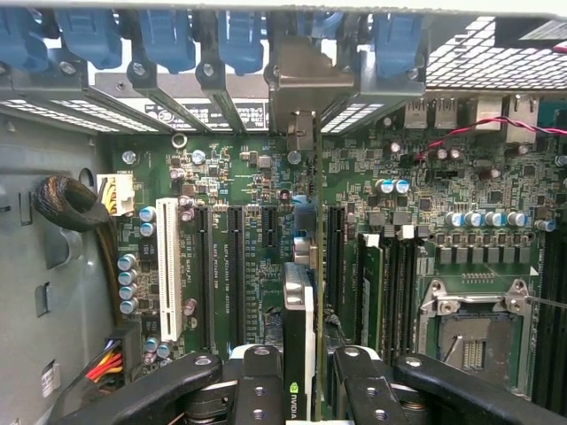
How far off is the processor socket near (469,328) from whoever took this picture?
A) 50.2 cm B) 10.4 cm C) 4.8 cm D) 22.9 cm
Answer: D
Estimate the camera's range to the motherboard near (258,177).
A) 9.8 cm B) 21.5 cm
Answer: B
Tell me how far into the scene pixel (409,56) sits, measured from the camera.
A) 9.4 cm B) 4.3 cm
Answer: A
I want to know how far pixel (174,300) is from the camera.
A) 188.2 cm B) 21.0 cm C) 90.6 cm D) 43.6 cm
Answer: B
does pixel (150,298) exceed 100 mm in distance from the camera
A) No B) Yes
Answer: B
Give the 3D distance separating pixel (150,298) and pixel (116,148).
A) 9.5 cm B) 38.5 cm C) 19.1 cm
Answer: A
